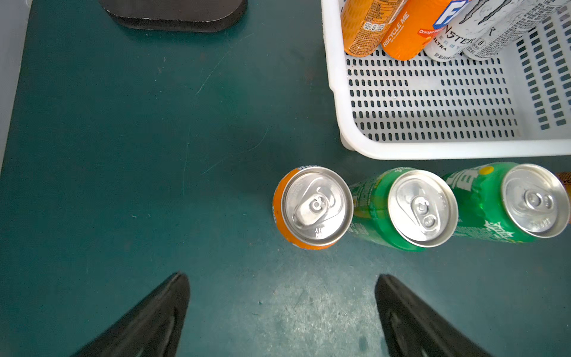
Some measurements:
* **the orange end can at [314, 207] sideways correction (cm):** right 2.3
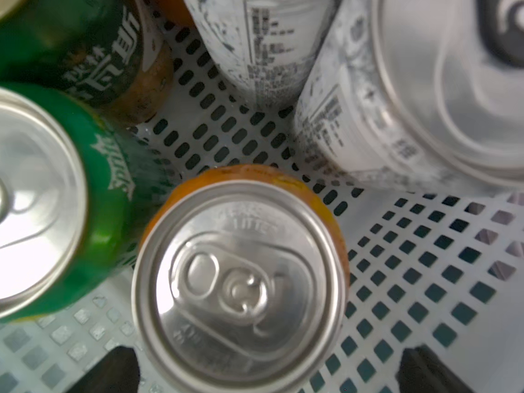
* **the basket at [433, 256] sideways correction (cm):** right 8.1
